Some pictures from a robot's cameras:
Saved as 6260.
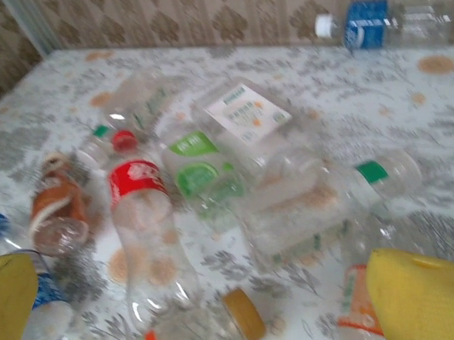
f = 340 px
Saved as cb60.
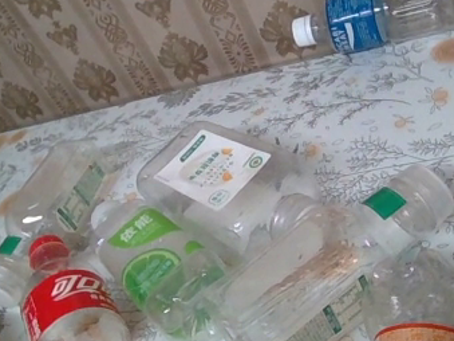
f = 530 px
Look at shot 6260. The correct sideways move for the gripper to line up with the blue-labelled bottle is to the right.
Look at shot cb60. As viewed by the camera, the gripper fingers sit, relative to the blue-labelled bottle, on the left.
